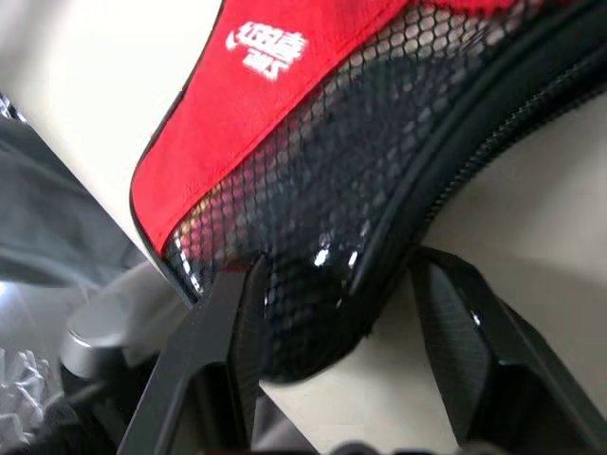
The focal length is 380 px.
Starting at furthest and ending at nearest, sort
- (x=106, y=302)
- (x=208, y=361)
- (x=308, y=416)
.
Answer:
1. (x=106, y=302)
2. (x=308, y=416)
3. (x=208, y=361)

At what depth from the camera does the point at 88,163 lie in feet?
0.71

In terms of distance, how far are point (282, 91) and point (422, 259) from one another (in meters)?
0.06

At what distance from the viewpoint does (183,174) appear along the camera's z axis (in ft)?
0.44

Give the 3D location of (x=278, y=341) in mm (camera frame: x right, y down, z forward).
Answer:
(-5, 29, 95)

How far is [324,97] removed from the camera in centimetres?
10.2

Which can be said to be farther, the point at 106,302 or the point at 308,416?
the point at 106,302

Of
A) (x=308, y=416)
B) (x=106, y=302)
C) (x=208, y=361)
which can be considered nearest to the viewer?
(x=208, y=361)

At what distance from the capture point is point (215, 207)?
4.88 inches

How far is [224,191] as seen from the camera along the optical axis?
123 mm

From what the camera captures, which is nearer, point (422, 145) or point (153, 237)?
point (422, 145)

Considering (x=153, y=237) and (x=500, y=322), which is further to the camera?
(x=153, y=237)

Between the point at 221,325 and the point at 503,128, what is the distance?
0.07 meters

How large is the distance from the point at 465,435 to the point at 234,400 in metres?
0.05

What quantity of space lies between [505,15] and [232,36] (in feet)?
0.29

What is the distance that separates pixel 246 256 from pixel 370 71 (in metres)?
0.06

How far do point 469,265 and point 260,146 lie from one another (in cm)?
6.6

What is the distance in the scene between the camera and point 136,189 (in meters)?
0.15

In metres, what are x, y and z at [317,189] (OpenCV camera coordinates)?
(0.005, -0.010, 0.098)

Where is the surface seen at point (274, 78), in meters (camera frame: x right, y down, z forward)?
(-0.008, -0.047, 0.118)

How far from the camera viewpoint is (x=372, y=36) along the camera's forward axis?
0.10 metres

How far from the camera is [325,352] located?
0.09 metres

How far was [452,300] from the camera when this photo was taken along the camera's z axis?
7.5cm
